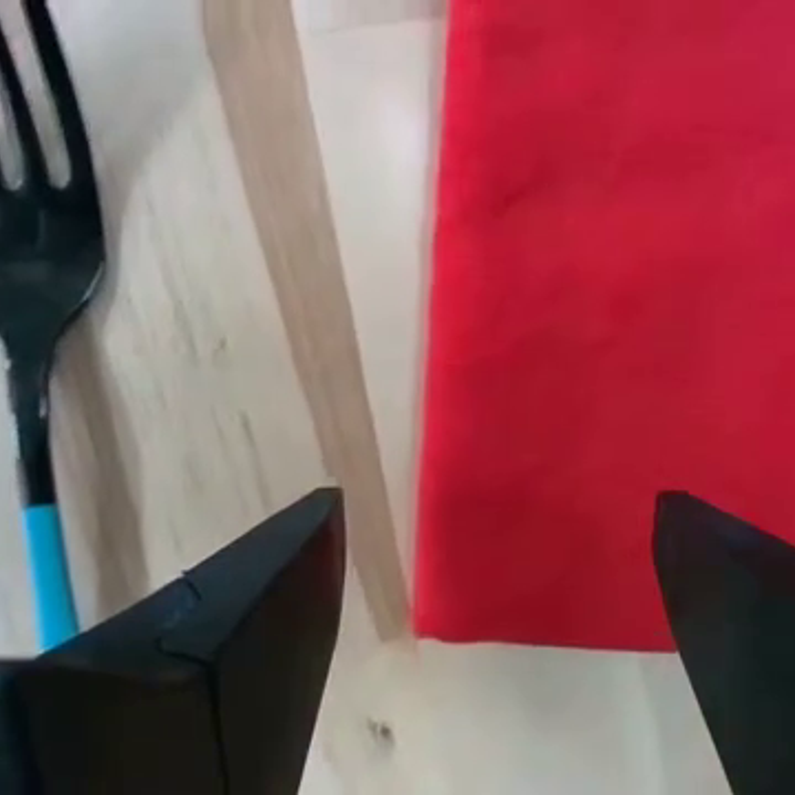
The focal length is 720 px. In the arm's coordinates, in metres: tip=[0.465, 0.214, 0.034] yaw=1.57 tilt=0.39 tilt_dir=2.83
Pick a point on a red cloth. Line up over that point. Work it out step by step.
Red cloth: at (729, 186)
Spot straight below the gripper: (493, 513)
Error right in the image ≈ 0.044 m
Error up in the image ≈ 0.060 m
Image right, in the arm's axes = (cos(yaw), sin(yaw)) = (cos(1.57), sin(1.57)) = (0.001, 1.000)
Image up, in the arm's axes = (-sin(yaw), cos(yaw)) = (-1.000, 0.001)
Move = error right · image right + error up · image up = 0.044 · (0.001, 1.000) + 0.060 · (-1.000, 0.001) = (-0.060, 0.044) m
Target = tip + move = (0.465, 0.214) + (-0.060, 0.044) = (0.405, 0.258) m
Length of the move = √((-0.060)² + 0.044²) = 0.074 m
Already lined up (within 0.02 m)? 0.074 ≥ 0.02, so no
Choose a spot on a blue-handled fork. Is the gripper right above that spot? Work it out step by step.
Blue-handled fork: at (16, 230)
Spot straight below the gripper: (493, 513)
Error right in the image ≈ -0.077 m
Error up in the image ≈ 0.047 m
Image right, in the arm's axes = (cos(yaw), sin(yaw)) = (cos(1.57), sin(1.57)) = (0.001, 1.000)
Image up, in the arm's axes = (-sin(yaw), cos(yaw)) = (-1.000, 0.001)
Move = error right · image right + error up · image up = -0.077 · (0.001, 1.000) + 0.047 · (-1.000, 0.001) = (-0.047, -0.077) m
Target = tip + move = (0.465, 0.214) + (-0.047, -0.077) = (0.418, 0.137) m
Length of the move = √((-0.047)² + (-0.077)²) = 0.090 m
Lined up (within 0.02 m)? 0.090 ≥ 0.02, so no
